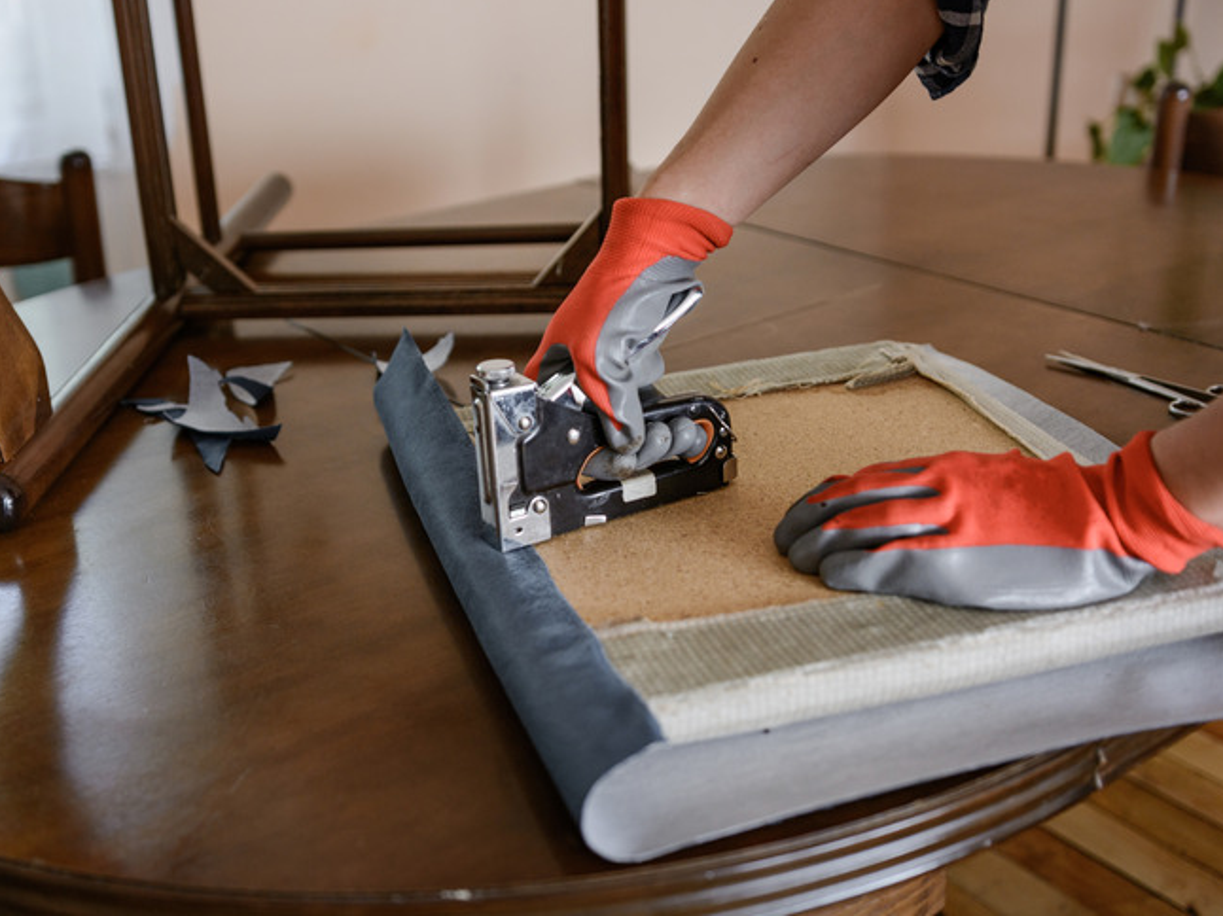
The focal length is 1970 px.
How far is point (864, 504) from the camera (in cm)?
102.0
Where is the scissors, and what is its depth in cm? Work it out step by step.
Position in the image: (1144, 383)
Opposite edges: (1045, 354), (1210, 402)
Span in pixels = √((1210 − 1045)² + (402 − 354)²) = 172 px
Physical span ≈ 10.9 cm
Distance = focal length × physical span ÷ span in pixels = 1970 × 10.9 ÷ 172 = 124.8 cm
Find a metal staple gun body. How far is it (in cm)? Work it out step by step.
Position in the image: (578, 455)
Opposite edges: (476, 453), (735, 458)
Span in pixels = √((735 − 476)² + (458 − 453)²) = 259 px
Physical span ≈ 14.0 cm
Distance = focal length × physical span ÷ span in pixels = 1970 × 14.0 ÷ 259 = 106.5 cm
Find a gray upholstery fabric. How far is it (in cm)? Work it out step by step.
Position in the image: (510, 593)
Opposite edges: (389, 362), (604, 771)
Span in pixels = √((604 − 389)² + (771 − 362)²) = 462 px
Physical span ≈ 23.2 cm
Distance = focal length × physical span ÷ span in pixels = 1970 × 23.2 ÷ 462 = 98.9 cm
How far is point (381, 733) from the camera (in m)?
0.938
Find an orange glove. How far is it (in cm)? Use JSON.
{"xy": [998, 530], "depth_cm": 98.8}
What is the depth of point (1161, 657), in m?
0.966
